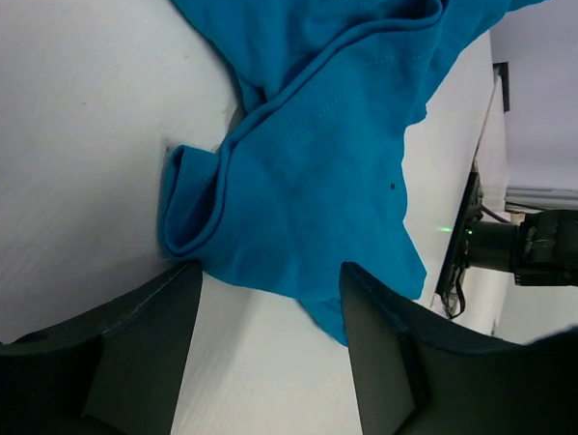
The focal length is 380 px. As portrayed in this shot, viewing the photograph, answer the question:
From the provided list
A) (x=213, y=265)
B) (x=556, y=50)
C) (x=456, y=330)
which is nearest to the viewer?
(x=456, y=330)

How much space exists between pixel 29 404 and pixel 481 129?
0.60 m

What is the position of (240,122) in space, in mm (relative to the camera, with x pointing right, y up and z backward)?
(-20, 39, -156)

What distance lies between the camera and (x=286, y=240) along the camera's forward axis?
0.16 metres

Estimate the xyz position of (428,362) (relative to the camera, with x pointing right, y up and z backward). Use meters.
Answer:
(0.022, -0.023, -0.060)

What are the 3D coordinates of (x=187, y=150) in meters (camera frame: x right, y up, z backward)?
(-0.035, 0.023, -0.130)

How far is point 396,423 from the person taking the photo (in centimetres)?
7.7

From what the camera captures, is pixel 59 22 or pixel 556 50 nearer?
pixel 59 22

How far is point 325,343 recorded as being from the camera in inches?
9.28

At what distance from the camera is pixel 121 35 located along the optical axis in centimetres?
11.2

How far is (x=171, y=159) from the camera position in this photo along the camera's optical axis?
0.13 metres

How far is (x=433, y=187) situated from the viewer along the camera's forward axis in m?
0.39

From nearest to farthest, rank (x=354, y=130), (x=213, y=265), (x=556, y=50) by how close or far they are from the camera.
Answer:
1. (x=213, y=265)
2. (x=354, y=130)
3. (x=556, y=50)

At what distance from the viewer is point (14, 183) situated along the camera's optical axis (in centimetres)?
9.3

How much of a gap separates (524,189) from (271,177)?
2.619ft

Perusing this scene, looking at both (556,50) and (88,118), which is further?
(556,50)

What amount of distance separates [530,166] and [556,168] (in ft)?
0.14

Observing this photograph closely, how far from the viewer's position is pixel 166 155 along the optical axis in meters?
0.13

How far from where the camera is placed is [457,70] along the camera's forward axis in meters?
0.41

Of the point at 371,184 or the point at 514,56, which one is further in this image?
the point at 514,56

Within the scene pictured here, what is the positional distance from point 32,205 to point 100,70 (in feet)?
0.14

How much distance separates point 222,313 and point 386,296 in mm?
81

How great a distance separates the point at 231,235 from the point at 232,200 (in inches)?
0.52
